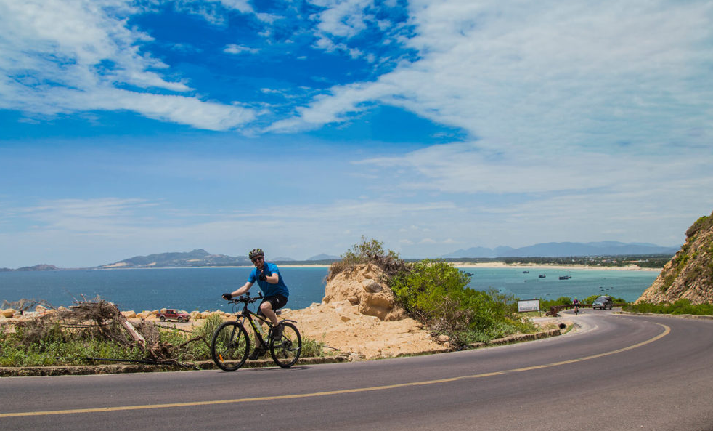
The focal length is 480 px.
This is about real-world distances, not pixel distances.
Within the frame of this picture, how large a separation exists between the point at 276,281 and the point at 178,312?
2399 centimetres

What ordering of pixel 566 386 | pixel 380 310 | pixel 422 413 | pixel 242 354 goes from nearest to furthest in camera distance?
1. pixel 422 413
2. pixel 566 386
3. pixel 242 354
4. pixel 380 310

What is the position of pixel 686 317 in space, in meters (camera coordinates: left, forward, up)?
(-22.15, 32.35, -6.85)

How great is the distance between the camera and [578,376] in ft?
27.6

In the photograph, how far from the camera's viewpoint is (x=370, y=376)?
318 inches

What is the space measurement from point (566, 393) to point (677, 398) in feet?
4.82

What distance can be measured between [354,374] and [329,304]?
34.4 feet

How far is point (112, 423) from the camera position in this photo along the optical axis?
5.14 m

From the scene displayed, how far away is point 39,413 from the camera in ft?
17.7

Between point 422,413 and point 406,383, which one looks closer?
point 422,413

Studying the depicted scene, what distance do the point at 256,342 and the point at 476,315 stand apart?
8518 millimetres

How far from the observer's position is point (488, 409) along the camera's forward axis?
19.9 feet

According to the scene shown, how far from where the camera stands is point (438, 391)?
7.06 meters

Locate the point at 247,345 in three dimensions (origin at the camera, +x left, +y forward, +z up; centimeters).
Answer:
(196, 866, -234)

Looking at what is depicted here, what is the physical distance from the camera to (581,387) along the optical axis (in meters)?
7.53

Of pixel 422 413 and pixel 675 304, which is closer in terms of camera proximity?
pixel 422 413

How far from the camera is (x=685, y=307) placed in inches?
1395

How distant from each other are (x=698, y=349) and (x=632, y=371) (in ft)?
17.4

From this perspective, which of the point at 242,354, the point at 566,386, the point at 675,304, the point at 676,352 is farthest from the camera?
the point at 675,304

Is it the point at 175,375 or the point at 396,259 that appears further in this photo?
the point at 396,259

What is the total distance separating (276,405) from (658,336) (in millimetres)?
15756

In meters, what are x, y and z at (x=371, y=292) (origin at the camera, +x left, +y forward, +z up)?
(-0.56, 18.02, -2.89)

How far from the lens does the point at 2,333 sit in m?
9.58
